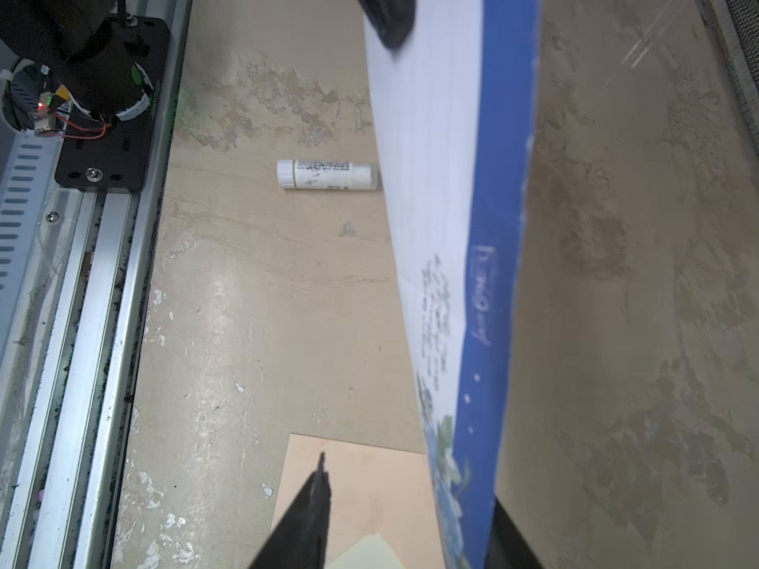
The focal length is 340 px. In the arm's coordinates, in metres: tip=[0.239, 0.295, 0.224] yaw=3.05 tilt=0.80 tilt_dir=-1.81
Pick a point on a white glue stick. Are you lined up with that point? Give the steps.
White glue stick: pixel (301, 173)
Spot straight below the gripper: (355, 445)
Gap right in the image ≈ -0.061 m
Gap up in the image ≈ 0.228 m
Image right, in the arm's axes = (cos(yaw), sin(yaw)) = (cos(3.05), sin(3.05)) = (-0.996, 0.091)
Image up, in the arm's axes = (-sin(yaw), cos(yaw)) = (-0.091, -0.996)
Move = gap right × image right + gap up × image up = -0.061 × (-0.996, 0.091) + 0.228 × (-0.091, -0.996) = (0.040, -0.233) m
New position = tip + move = (0.239, 0.295) + (0.040, -0.233) = (0.279, 0.062) m
Distance to move = √(0.040² + (-0.233)²) = 0.236 m
Lined up (within 0.02 m)? 0.236 ≥ 0.02, so no
